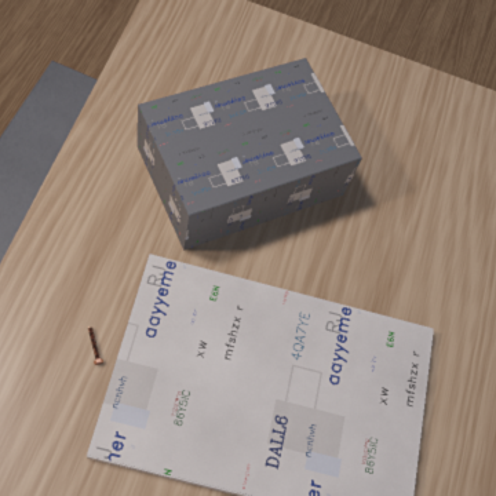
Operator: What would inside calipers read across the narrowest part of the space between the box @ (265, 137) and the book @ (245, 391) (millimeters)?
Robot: 15
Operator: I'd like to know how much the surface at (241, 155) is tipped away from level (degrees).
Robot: 0
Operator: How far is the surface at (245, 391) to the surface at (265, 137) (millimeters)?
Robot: 204
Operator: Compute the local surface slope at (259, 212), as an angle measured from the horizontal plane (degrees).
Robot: 90
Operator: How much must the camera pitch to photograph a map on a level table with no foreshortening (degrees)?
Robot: 26
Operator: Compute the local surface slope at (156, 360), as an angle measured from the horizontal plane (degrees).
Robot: 0
